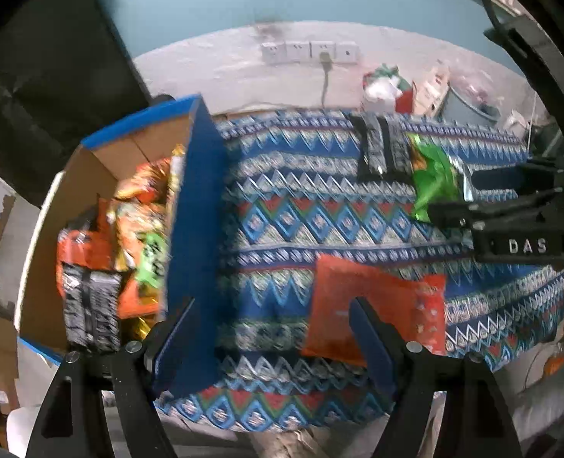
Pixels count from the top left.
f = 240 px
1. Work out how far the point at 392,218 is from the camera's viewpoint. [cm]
about 26.8cm
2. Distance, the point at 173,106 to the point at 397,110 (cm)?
about 64.5cm
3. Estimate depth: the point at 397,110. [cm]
about 60.0cm
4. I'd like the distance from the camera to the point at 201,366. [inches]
about 6.3in
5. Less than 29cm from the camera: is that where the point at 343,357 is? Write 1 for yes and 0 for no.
1
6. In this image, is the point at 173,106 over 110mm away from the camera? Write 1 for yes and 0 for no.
1
